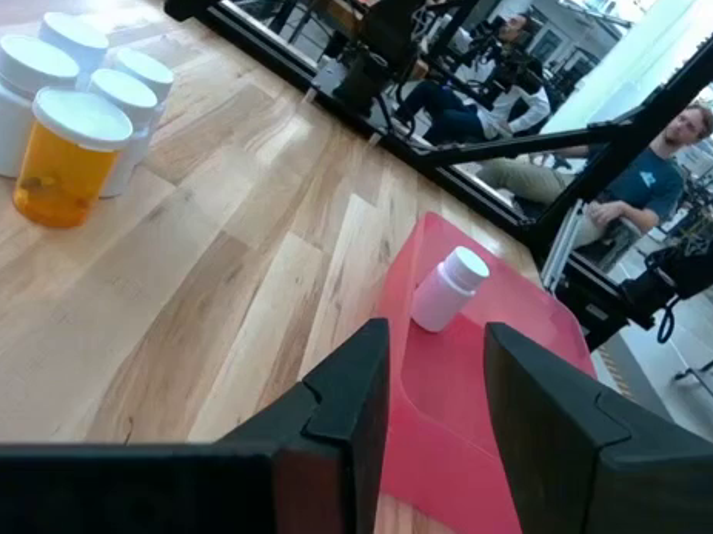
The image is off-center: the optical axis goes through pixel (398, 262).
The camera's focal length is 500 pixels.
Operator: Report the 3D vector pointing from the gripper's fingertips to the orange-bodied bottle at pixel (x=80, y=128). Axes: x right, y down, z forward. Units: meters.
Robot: -0.171, -0.087, 0.141
